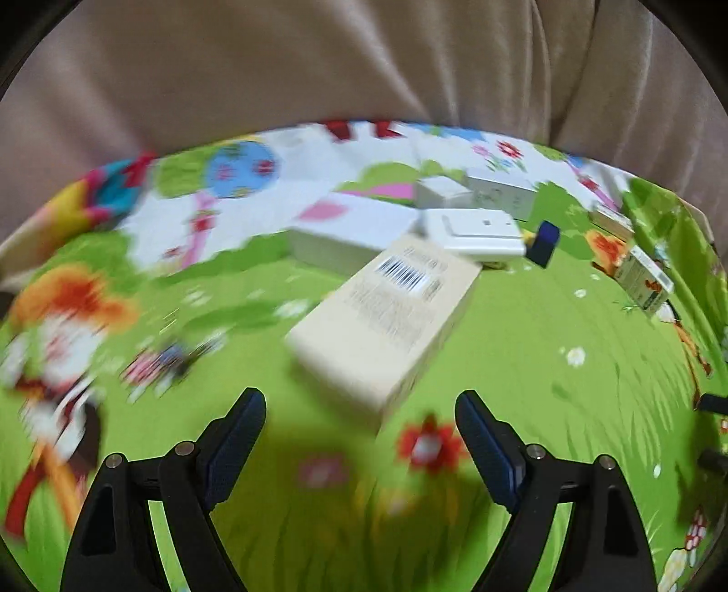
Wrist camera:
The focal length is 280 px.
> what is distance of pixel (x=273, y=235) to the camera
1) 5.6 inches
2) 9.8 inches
2
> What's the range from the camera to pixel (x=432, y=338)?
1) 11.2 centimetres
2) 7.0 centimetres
1
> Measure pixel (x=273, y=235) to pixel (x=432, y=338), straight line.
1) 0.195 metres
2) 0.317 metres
1
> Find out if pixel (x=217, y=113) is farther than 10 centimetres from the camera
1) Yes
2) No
1
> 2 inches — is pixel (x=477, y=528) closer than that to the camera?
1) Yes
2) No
2
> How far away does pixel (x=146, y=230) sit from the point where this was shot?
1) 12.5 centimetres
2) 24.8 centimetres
2
